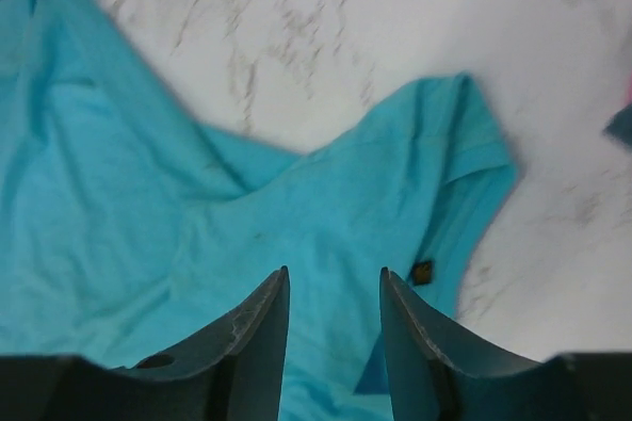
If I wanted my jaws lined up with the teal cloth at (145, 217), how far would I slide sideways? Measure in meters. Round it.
0.16 meters left.
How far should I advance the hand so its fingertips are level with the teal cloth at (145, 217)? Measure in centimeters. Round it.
15 centimeters.
